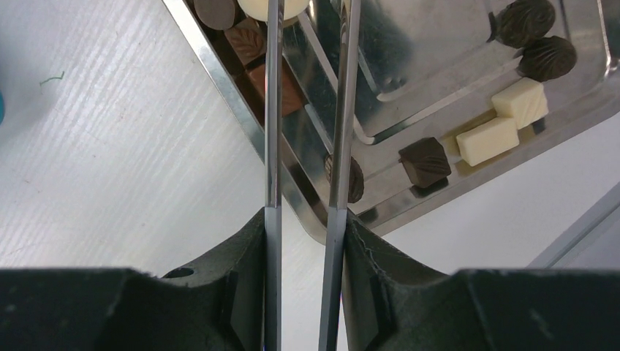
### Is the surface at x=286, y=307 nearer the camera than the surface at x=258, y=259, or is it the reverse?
surface at x=258, y=259

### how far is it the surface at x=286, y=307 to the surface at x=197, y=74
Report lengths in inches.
7.5

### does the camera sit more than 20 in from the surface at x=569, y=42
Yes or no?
No.

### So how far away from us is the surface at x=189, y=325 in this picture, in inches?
2.0

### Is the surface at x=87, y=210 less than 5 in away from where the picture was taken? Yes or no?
No.

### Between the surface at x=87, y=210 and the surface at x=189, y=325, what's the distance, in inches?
8.5

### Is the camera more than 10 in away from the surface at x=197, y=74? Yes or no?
No.

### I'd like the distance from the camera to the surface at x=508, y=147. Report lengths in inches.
8.4

